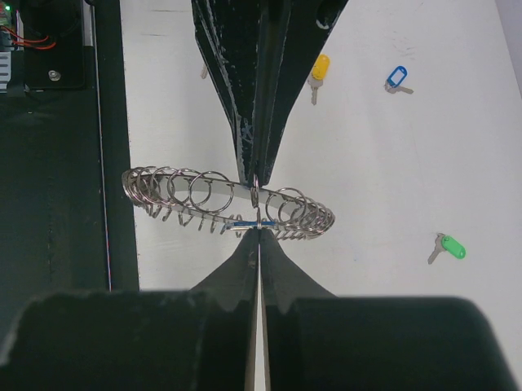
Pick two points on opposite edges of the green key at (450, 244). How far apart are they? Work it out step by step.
Actual span ≈ 4.7 cm
Endpoints: (442, 238), (464, 256)
Span in the image = √((464 - 442)² + (256 - 238)²) = 28 px
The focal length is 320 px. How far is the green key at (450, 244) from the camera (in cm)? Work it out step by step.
Depth = focal length × actual span / span in the image = 320 × 4.7 / 28 = 53.7 cm
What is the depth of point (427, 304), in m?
0.033
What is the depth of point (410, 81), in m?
0.544
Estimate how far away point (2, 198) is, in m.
0.380
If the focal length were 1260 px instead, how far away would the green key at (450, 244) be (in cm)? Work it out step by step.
Depth = focal length × actual span / span in the image = 1260 × 4.7 / 28 = 211.5 cm
